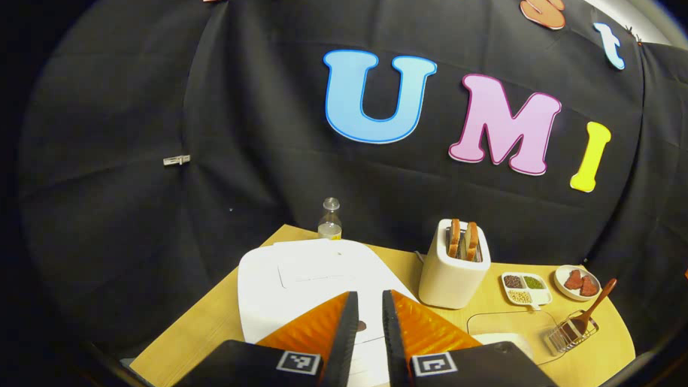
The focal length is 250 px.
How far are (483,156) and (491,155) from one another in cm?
2.4

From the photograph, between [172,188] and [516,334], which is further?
[172,188]

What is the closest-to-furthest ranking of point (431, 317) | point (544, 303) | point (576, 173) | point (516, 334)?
1. point (431, 317)
2. point (516, 334)
3. point (544, 303)
4. point (576, 173)

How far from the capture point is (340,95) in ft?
2.04

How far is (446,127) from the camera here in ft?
1.94

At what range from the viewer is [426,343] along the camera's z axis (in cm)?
7.4

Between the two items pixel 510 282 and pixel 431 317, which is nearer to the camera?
pixel 431 317

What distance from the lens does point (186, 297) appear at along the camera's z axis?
76.3 centimetres

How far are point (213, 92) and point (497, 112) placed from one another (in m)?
0.89

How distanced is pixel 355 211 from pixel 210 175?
1.703 ft

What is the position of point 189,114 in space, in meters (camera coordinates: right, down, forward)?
(-0.538, -0.294, 0.659)

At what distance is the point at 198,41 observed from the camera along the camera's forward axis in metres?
0.56

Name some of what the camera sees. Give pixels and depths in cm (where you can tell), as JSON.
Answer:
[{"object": "rice cooker", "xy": [316, 283]}, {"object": "toaster", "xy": [452, 267], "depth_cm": 41.5}, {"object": "bottle", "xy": [330, 219]}]

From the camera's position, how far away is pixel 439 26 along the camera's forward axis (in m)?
0.49

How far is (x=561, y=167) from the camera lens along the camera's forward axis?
529mm

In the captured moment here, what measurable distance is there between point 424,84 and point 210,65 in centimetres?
70.0

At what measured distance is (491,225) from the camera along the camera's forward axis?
64.6cm

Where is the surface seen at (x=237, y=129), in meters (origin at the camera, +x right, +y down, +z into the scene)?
(-0.350, -0.227, 0.697)
